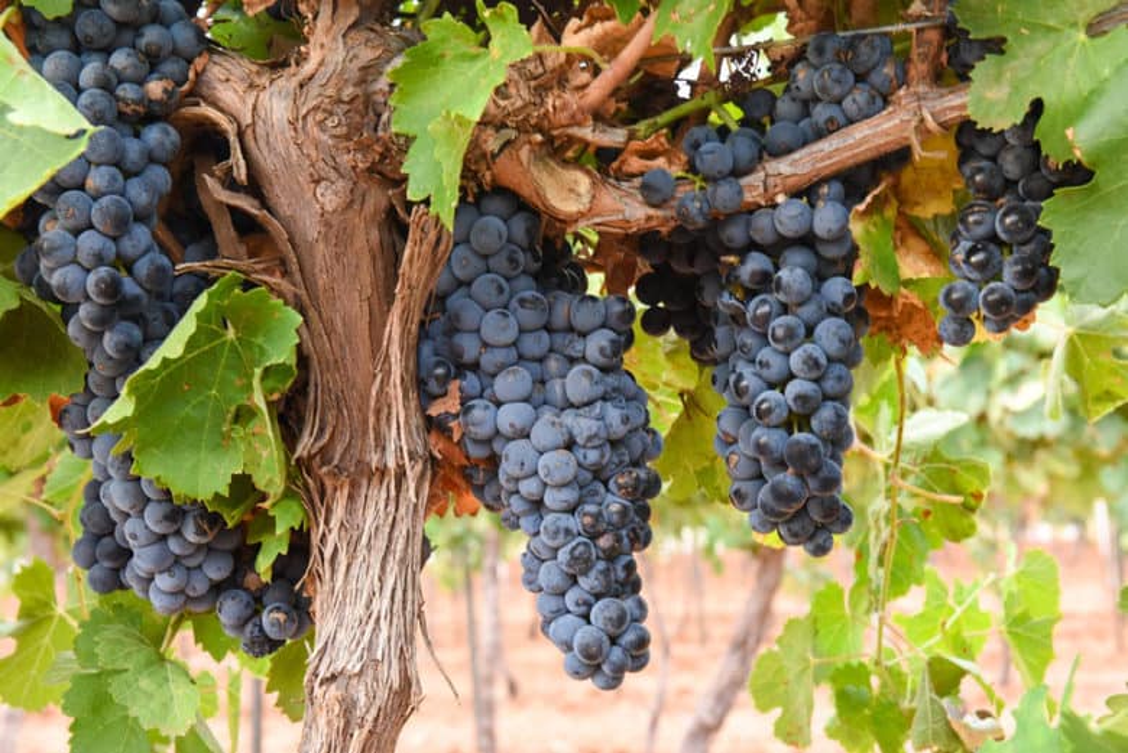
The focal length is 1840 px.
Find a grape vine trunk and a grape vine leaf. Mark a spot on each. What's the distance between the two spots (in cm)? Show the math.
Grape vine trunk: at (346, 362), depth: about 83.4 cm
Grape vine leaf: at (213, 395), depth: about 80.4 cm
Gap in the image plane: about 5.6 cm
Depth gap = 83.4 - 80.4 = 3.0 cm
Distance = sqrt(gap in the image plane^2 + depth gap^2) = sqrt(5.6^2 + 3.0^2) = 6.4 cm
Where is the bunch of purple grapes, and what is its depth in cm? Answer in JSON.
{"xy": [548, 427], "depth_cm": 80.6}
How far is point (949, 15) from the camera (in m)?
0.786
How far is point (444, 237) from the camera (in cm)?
82.0
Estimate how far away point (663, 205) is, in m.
0.823
